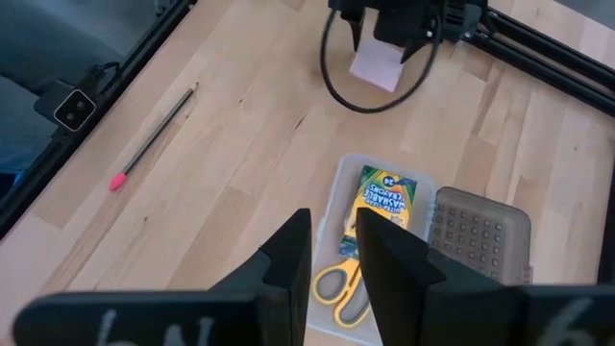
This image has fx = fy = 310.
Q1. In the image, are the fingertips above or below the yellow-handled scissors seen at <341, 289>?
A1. In the image, the fingertips are above the yellow-handled scissors seen at <341, 289>.

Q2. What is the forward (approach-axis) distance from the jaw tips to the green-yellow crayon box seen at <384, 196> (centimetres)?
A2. Around 26.6 centimetres to go.

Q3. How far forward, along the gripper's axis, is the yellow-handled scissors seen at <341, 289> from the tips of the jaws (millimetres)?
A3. Roughly 219 millimetres ahead of the tips.

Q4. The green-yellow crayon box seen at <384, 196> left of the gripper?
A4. No.

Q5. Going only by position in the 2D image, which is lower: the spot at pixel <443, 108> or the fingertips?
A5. The fingertips are lower in the 2D image.

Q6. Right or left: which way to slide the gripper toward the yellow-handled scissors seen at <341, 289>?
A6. Right.

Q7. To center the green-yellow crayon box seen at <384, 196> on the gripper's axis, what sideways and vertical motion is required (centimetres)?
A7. It's 9.1 centimetres right and 11.2 centimetres down.

